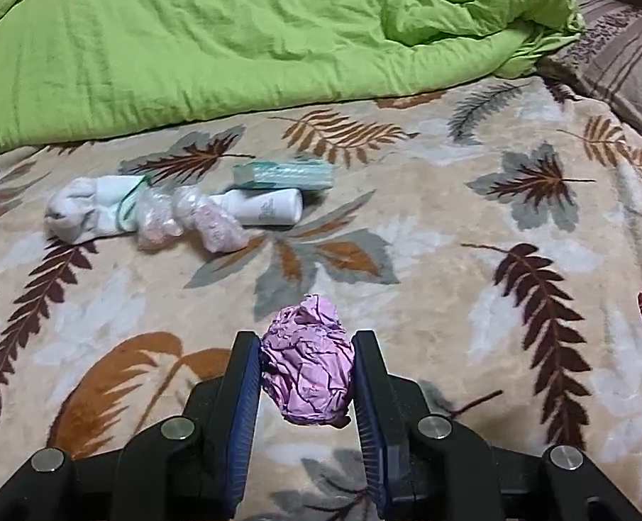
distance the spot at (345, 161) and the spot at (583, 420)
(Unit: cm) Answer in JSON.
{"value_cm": 32.1}

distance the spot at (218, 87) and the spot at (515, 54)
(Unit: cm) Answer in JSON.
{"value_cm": 47.1}

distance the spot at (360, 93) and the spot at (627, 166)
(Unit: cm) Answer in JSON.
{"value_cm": 34.6}

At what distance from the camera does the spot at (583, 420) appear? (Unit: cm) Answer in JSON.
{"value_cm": 21.1}

